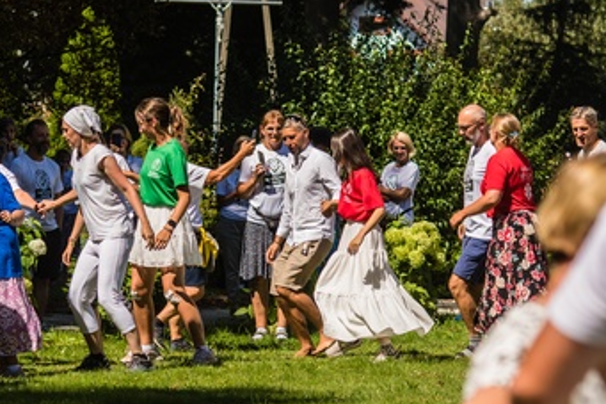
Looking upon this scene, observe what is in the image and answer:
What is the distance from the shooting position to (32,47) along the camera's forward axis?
30473 mm

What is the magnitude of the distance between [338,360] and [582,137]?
9.76ft

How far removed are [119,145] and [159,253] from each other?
4.00m

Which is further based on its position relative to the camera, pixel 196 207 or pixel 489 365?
pixel 196 207

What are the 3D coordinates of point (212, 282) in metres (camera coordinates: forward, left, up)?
(30.42, 1.39, -1.23)

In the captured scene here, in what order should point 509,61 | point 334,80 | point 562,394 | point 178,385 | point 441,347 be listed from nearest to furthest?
point 562,394, point 178,385, point 441,347, point 334,80, point 509,61

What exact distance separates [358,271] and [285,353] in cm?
125

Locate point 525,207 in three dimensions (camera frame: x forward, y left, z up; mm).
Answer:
(15987, -1768, -44)

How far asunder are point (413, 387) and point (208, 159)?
16.0m

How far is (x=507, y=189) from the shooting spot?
1594 cm

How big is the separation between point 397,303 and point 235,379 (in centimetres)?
246

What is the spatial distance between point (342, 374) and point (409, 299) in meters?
1.78

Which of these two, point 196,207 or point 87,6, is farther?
point 87,6

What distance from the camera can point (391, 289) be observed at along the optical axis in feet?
57.9

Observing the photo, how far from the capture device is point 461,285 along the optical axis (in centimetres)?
1797

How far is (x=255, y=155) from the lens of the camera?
21.4m

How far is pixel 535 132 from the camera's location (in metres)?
38.9

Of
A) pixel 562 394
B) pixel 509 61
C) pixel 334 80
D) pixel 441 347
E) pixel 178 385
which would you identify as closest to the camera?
pixel 562 394

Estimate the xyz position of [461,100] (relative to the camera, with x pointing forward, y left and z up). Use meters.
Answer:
(29.75, -2.34, 1.50)

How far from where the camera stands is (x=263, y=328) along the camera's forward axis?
20315mm

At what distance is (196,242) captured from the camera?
1811cm

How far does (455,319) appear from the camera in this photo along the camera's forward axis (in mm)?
23240

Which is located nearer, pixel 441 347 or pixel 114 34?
pixel 441 347
